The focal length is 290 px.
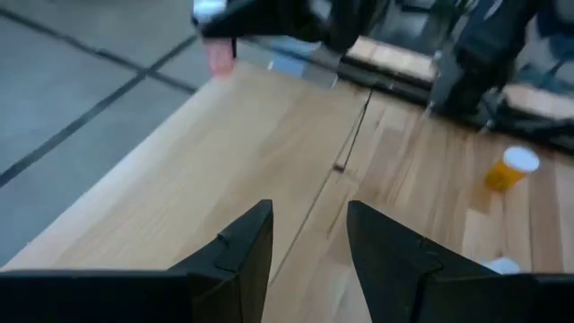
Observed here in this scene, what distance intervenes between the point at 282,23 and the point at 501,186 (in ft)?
1.457

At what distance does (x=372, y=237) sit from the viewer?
3.22 inches

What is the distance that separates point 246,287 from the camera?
0.062m

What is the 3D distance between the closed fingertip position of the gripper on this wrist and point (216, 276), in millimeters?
59

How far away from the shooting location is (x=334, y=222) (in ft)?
1.422

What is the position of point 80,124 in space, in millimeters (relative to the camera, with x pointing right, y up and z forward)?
(-1197, 227, 1651)

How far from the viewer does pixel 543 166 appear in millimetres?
513

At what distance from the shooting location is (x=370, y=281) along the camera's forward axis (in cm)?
8.4

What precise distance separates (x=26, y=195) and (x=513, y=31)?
188.2 cm

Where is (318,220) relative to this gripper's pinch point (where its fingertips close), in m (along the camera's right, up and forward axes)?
(0.035, -0.065, 0.325)

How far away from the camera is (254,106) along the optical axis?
360mm

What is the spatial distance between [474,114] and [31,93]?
2340 mm

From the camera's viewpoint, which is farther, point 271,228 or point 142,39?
point 142,39

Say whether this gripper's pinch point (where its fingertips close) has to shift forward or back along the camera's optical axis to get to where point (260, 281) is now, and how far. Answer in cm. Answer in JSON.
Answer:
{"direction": "back", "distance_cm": 3.0}

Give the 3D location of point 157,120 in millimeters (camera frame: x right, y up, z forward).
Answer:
(-766, 252, 1687)

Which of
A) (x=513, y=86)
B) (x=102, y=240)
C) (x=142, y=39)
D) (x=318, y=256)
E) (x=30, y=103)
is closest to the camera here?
(x=102, y=240)

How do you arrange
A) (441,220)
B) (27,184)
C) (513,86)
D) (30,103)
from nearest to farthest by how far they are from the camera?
(441,220)
(513,86)
(27,184)
(30,103)

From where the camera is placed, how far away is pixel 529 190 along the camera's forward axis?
480 millimetres

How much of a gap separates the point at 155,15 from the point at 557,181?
2816 mm

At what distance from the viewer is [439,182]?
0.483 metres

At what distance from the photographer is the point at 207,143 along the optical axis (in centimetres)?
32.0

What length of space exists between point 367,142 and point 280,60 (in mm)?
212

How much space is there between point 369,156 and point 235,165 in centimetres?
28.8

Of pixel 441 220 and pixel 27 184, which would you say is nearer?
pixel 441 220

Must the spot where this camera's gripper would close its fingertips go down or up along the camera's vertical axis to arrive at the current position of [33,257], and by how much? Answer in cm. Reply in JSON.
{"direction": "down", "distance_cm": 5.8}

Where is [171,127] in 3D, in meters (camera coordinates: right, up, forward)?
(-0.134, 0.041, 0.332)

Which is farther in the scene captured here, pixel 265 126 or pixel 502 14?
pixel 502 14
